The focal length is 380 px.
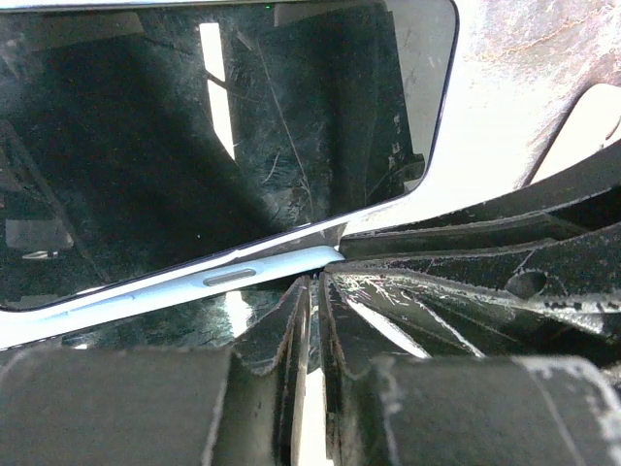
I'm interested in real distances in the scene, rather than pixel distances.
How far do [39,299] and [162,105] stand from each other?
61 mm

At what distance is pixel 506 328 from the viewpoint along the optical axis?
0.115m

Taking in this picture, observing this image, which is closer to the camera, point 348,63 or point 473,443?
point 473,443

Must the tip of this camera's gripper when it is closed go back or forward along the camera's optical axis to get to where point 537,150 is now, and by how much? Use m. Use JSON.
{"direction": "forward", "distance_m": 0.054}

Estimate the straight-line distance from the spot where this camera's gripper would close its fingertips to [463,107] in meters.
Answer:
0.095

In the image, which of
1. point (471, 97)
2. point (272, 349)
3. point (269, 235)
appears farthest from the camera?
point (471, 97)

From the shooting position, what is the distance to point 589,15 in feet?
0.538

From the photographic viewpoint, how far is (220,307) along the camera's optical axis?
0.458ft

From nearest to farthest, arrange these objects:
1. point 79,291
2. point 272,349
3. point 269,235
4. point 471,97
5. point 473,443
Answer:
point 473,443
point 272,349
point 79,291
point 269,235
point 471,97

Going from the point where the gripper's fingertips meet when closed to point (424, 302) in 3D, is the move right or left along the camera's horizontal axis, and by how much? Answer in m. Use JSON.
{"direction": "right", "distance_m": 0.037}

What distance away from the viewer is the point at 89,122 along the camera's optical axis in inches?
3.28

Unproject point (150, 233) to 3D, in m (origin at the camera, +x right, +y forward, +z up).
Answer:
(-0.046, 0.105, 0.000)

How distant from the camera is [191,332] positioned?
14.0 centimetres

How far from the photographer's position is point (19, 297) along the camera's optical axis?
0.096 metres

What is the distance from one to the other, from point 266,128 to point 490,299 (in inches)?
2.97

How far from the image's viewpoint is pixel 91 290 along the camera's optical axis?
10.5 centimetres

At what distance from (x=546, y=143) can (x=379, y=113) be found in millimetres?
134

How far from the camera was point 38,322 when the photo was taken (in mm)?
107

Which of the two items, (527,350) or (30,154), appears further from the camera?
(527,350)

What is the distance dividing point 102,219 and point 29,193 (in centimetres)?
1.6

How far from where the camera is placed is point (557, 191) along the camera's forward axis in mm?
102

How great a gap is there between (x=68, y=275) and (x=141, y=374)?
84 millimetres

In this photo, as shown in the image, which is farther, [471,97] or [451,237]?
[471,97]

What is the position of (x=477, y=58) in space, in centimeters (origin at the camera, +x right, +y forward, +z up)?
(6.2, 14.6, 6.8)

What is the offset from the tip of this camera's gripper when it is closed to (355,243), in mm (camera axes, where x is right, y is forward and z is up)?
(17, 4, 15)

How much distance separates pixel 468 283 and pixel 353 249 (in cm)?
5.7

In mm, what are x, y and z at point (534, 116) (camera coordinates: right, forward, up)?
(107, 185, 58)
